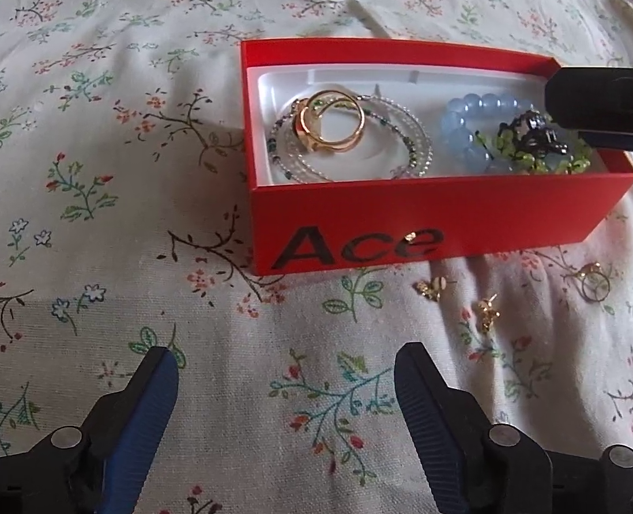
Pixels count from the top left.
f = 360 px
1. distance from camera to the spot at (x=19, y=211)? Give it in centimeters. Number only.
16.7
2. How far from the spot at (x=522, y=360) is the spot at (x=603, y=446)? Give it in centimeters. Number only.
5.8
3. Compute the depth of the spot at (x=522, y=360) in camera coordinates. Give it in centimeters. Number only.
16.8
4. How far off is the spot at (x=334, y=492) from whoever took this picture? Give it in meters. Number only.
0.131
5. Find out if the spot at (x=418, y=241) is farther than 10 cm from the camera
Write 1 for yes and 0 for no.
1
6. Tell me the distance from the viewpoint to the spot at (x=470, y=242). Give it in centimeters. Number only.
18.2
